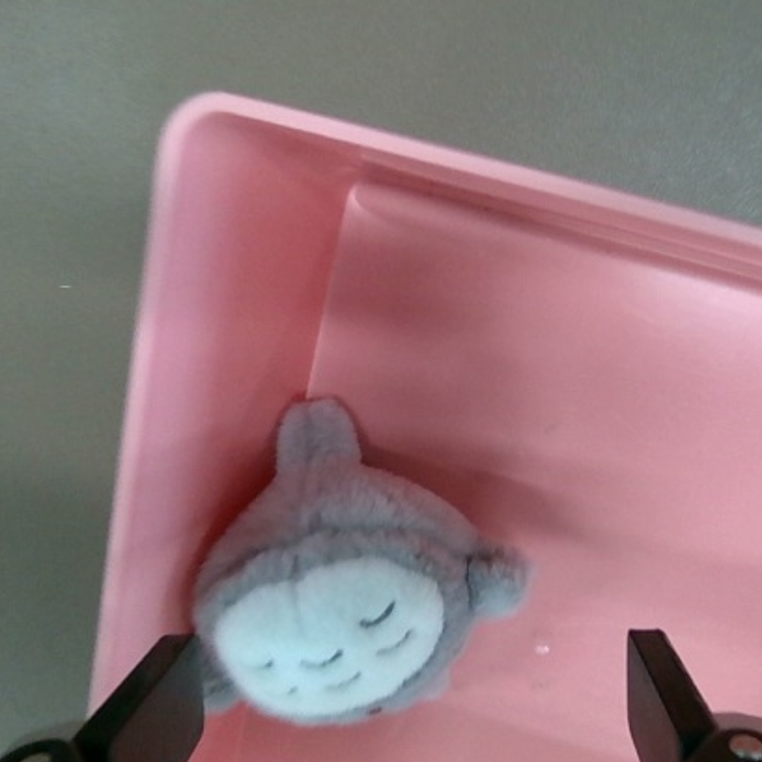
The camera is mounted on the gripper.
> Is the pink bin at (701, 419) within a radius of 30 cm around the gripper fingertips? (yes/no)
yes
